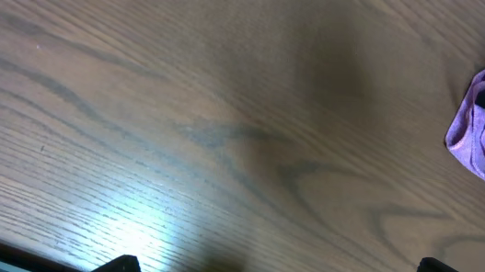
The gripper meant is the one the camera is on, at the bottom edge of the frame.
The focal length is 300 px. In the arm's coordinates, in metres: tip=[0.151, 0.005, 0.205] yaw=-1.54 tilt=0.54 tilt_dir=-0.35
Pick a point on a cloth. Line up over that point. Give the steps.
Cloth: pixel (479, 141)
Spot straight below the gripper: (227, 206)
Error right in the picture ~ 0.304 m
Error up in the picture ~ 0.077 m
Picture right, in the arm's axes = (cos(yaw), sin(yaw)) = (cos(-1.54), sin(-1.54)) = (0.031, -1.000)
Picture up, in the arm's axes = (-sin(yaw), cos(yaw)) = (1.000, 0.031)
Move = error right * picture right + error up * picture up = 0.304 * (0.031, -1.000) + 0.077 * (1.000, 0.031) = (0.086, -0.302) m
Goal = tip + move = (0.151, 0.005) + (0.086, -0.302) = (0.237, -0.297) m
Length of the move = sqrt(0.086**2 + (-0.302)**2) = 0.314 m
Lined up before the move (within 0.02 m)? 0.314 >= 0.02, so no
